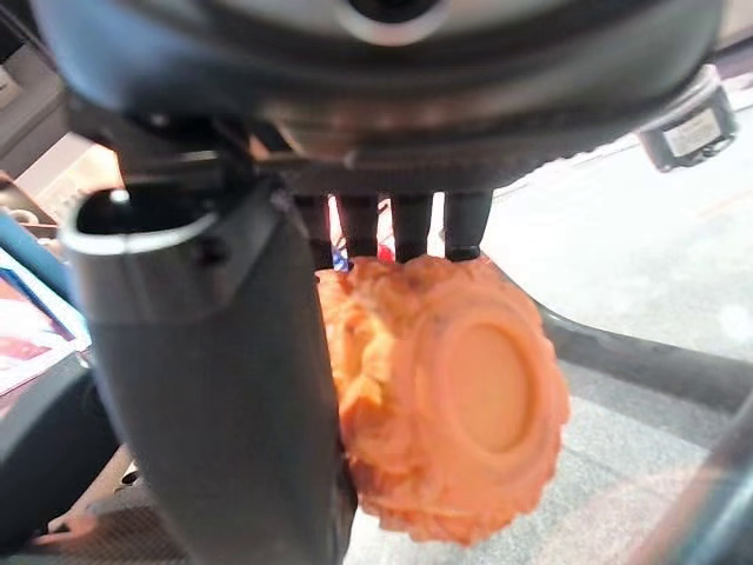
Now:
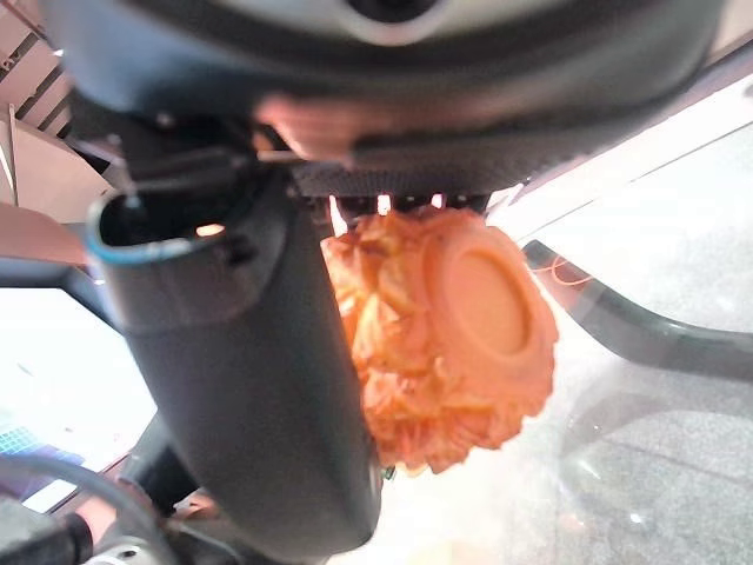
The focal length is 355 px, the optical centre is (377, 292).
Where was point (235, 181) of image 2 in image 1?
on the gripper
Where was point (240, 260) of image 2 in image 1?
on the gripper
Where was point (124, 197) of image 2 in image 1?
on the gripper
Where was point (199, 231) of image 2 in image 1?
moved
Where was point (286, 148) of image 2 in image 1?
on the gripper
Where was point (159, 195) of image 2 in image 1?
on the gripper
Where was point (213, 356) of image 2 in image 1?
on the gripper
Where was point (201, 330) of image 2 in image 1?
on the gripper
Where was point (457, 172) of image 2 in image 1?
on the gripper
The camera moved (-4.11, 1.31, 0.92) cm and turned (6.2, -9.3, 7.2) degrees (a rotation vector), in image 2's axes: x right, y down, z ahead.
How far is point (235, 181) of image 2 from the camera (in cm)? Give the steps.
Match in image 1: it moves with the camera, so can't triangulate
Depth ≈ 4.9 cm
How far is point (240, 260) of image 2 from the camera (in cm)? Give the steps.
Match in image 1: it moves with the camera, so can't triangulate
Depth ≈ 4.5 cm
